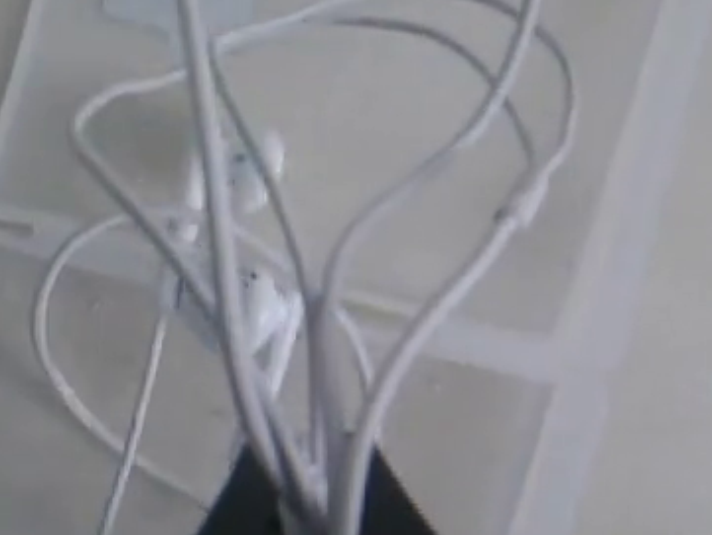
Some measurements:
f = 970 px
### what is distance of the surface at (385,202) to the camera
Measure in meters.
0.178

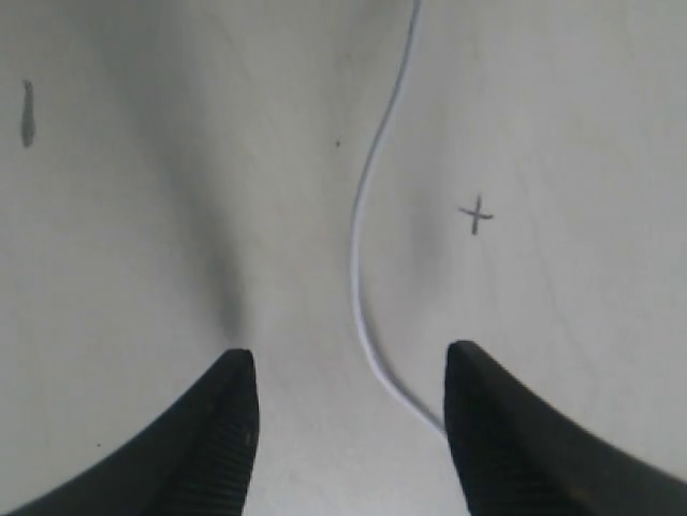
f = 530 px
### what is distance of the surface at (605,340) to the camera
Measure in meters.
0.151

